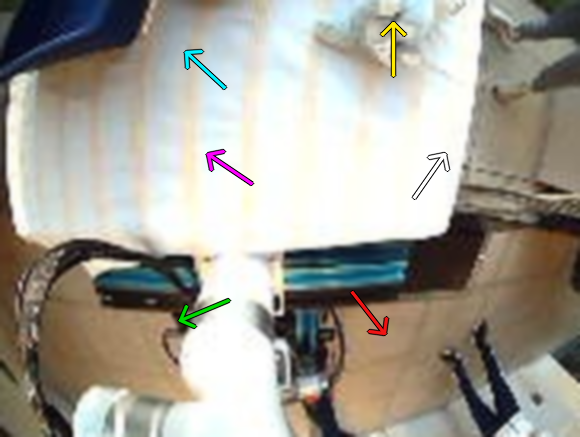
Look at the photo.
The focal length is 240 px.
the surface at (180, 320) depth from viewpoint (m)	0.479
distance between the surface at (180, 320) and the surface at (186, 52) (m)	0.468
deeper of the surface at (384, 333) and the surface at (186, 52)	surface at (384, 333)
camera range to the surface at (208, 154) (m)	0.266
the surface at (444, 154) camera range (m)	0.271
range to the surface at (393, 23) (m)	0.171
